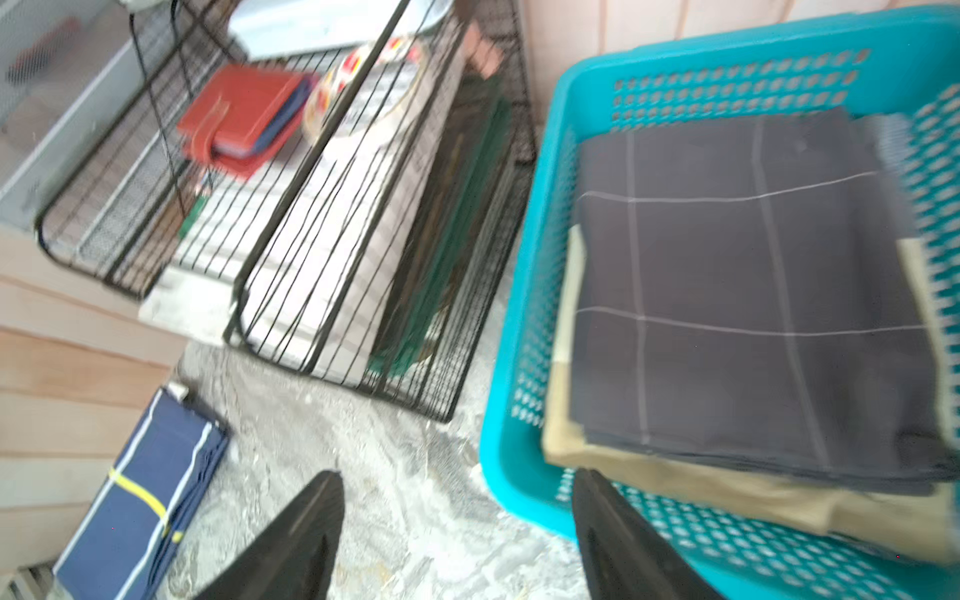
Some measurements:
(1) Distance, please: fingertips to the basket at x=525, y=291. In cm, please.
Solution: 15.6 cm
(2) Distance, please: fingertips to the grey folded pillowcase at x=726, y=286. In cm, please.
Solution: 23.1 cm
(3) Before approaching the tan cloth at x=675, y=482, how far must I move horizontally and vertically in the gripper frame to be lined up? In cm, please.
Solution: 13.0 cm to the right, 10.4 cm down
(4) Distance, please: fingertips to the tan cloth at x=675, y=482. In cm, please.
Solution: 18.4 cm
